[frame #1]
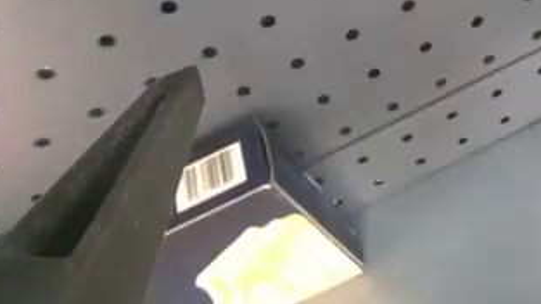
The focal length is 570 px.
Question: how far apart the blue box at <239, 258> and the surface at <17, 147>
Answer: about 0.092 m

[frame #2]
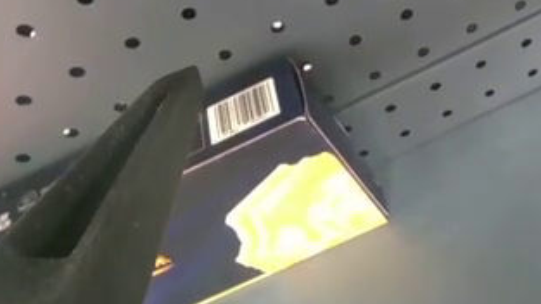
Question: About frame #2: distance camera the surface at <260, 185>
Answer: about 0.231 m

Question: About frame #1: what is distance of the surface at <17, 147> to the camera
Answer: about 0.223 m

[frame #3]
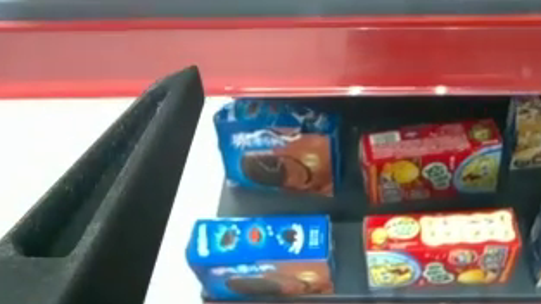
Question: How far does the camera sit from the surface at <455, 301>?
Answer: about 0.551 m

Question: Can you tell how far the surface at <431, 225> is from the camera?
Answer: about 0.518 m

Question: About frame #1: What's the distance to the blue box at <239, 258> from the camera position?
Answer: about 0.243 m

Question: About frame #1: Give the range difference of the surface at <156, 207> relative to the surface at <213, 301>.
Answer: about -0.156 m

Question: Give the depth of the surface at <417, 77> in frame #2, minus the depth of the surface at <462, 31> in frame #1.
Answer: 0.033 m

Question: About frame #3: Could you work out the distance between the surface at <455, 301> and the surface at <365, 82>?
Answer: about 0.360 m

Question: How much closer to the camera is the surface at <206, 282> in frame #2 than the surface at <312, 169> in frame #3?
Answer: 0.348 m

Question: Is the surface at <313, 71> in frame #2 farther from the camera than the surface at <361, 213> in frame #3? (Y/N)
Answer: N

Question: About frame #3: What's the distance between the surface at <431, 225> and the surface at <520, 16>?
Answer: about 0.306 m

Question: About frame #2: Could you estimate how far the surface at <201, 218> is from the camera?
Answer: about 0.242 m

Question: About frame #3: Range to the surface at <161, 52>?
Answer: about 0.287 m

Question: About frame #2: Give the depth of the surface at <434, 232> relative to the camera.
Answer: about 0.271 m

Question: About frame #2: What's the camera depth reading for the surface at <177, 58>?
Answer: about 0.222 m

